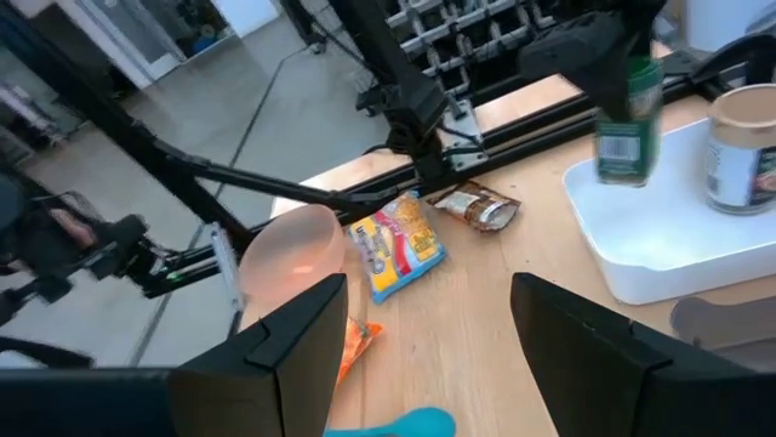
[INFO] Aim at the tan lid at 742,113 image vertical direction: up
[INFO] sideways move to the tan lid at 742,113 (m; positive means right): 0.285
